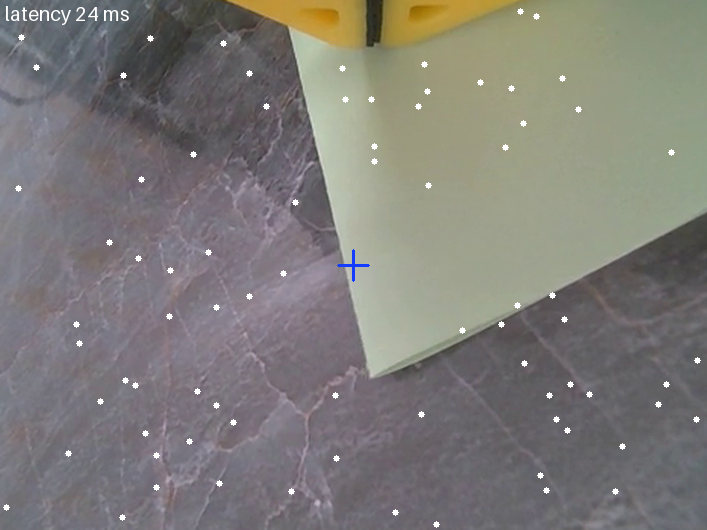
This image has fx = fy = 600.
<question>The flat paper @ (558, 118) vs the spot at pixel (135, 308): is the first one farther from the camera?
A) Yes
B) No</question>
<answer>B</answer>
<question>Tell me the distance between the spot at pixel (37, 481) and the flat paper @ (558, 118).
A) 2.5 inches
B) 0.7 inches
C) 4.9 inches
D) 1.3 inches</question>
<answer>C</answer>
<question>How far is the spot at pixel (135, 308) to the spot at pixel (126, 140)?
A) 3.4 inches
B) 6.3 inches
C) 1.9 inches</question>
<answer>C</answer>
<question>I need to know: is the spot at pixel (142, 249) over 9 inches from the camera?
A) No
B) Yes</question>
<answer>A</answer>
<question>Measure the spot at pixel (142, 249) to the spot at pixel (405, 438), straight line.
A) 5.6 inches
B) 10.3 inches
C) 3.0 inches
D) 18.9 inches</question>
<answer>C</answer>
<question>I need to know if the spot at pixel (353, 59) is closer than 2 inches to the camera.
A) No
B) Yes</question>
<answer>A</answer>
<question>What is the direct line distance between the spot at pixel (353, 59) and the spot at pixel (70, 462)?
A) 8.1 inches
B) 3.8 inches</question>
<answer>B</answer>
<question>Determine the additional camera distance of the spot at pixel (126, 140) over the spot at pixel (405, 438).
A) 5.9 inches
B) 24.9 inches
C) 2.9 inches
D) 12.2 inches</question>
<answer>C</answer>
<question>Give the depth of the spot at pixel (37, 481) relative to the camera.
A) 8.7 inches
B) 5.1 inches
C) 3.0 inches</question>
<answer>B</answer>
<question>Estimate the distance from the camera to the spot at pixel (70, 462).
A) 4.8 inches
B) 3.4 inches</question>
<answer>A</answer>
